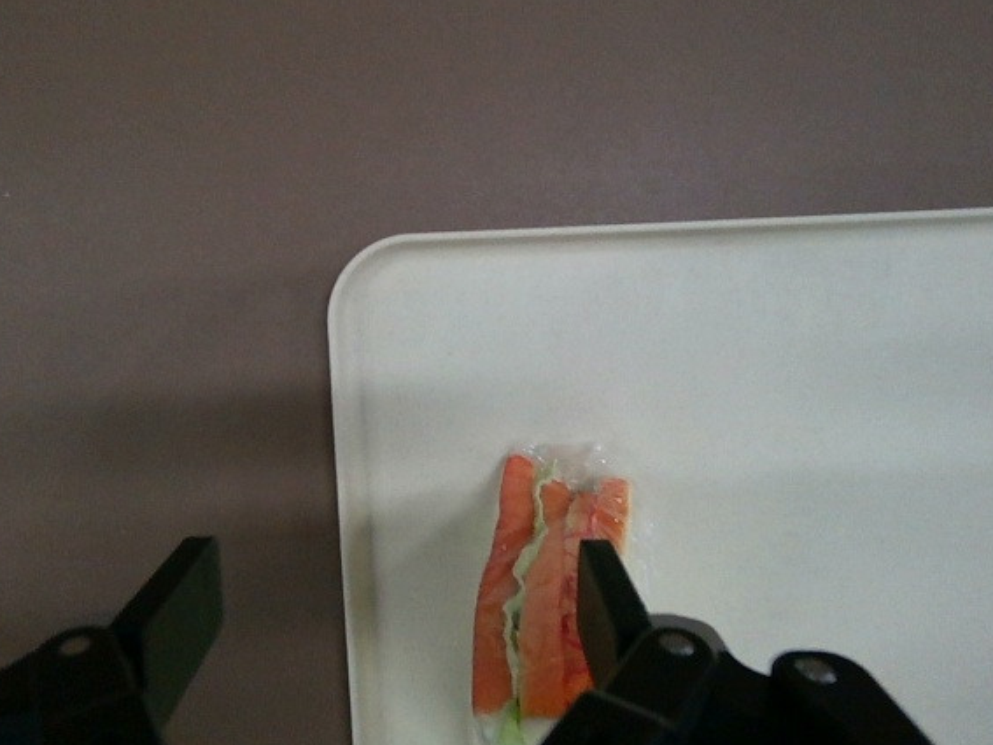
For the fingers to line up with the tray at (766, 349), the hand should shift 14 cm right.
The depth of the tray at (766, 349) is 28 cm.
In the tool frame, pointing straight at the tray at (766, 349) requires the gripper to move up.
